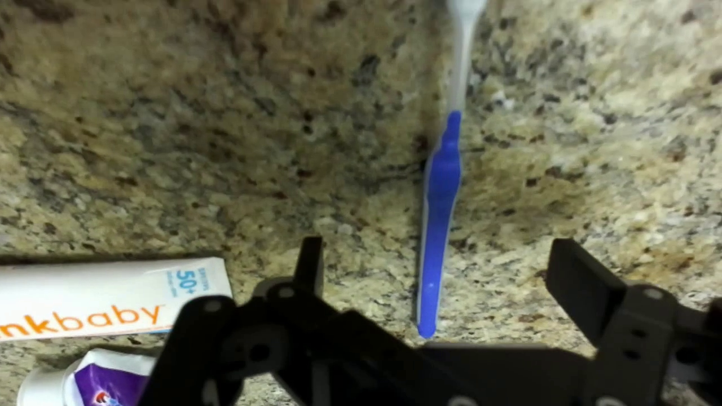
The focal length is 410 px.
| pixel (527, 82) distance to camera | 13.1 centimeters |
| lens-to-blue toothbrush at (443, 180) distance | 14.4 centimeters |
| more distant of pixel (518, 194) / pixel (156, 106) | pixel (518, 194) |
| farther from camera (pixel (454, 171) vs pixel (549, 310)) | pixel (549, 310) |
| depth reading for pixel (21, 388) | 22.8 centimeters |
